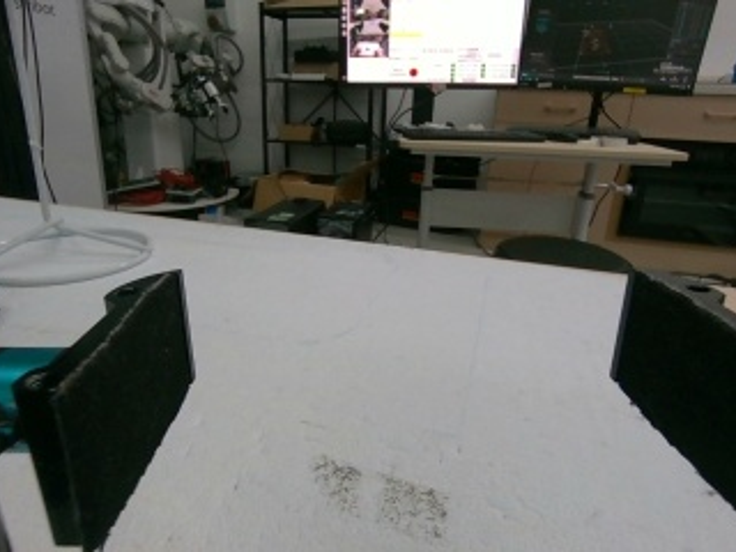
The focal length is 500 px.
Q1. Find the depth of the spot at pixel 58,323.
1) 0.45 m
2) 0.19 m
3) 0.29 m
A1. 3)

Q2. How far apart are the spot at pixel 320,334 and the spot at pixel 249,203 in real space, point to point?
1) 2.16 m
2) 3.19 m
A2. 2)

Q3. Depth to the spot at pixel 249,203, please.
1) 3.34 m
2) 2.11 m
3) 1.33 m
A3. 1)

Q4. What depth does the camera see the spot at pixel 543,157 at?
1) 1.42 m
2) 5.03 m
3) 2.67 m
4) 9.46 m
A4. 1)

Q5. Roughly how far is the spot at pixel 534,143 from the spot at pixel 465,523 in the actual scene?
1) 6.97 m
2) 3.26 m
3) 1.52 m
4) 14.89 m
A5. 3)

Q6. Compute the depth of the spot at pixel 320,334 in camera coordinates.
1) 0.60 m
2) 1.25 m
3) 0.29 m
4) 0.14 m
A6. 3)

